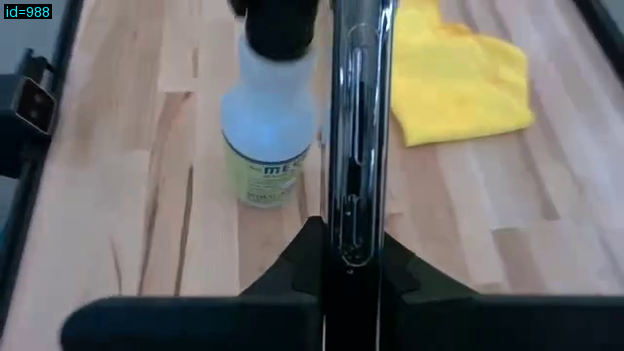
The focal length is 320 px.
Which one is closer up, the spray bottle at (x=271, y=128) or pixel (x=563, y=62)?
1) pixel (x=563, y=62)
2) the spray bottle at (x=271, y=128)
2) the spray bottle at (x=271, y=128)

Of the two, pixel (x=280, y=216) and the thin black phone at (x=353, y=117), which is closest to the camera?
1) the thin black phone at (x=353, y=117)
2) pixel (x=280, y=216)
1) the thin black phone at (x=353, y=117)

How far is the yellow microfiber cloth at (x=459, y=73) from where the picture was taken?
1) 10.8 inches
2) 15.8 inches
2) 15.8 inches

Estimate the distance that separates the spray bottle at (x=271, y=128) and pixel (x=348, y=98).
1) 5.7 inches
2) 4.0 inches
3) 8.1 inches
1) 5.7 inches

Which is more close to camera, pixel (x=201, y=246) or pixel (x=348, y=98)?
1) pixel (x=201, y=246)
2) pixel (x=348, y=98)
2) pixel (x=348, y=98)

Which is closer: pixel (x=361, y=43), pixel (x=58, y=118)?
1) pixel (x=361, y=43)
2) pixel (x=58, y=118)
1) pixel (x=361, y=43)

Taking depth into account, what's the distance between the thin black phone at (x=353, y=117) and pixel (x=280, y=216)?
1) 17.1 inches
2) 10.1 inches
2) 10.1 inches

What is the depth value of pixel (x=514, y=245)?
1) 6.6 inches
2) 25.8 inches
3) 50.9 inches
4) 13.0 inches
4) 13.0 inches

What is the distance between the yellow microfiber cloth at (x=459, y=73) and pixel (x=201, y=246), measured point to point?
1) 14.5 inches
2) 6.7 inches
1) 14.5 inches

